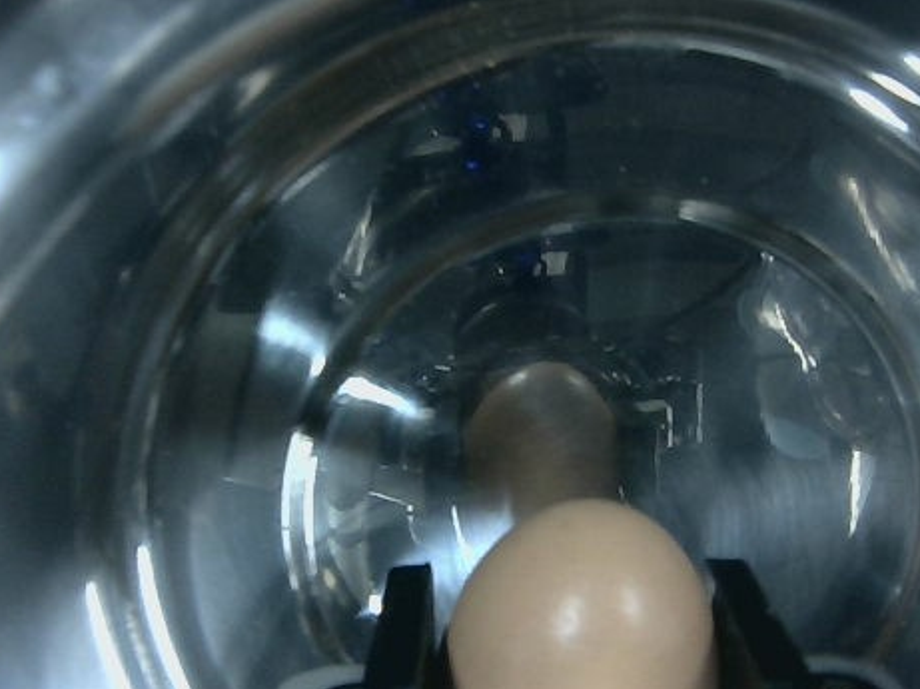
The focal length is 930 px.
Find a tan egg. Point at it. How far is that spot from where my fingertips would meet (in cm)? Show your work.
Where the fingertips would meet: at (566, 621), depth ~ 16.0 cm
Tan egg: at (579, 630), depth ~ 13.5 cm
Forward = object depth - fingertip depth = 13.5 - 16.0 = -2.5 cm
Right of the fingertips ~ 0.0 cm
Down from the fingertips ~ -0.8 cm
Distance = sqrt(forward**2 + right**2 + down**2) = sqrt((-2.5)**2 + 0.0**2 + (-0.8)**2) = 2.6 cm
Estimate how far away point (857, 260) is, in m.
0.185
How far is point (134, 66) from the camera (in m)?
0.115
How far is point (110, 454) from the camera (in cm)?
16.6
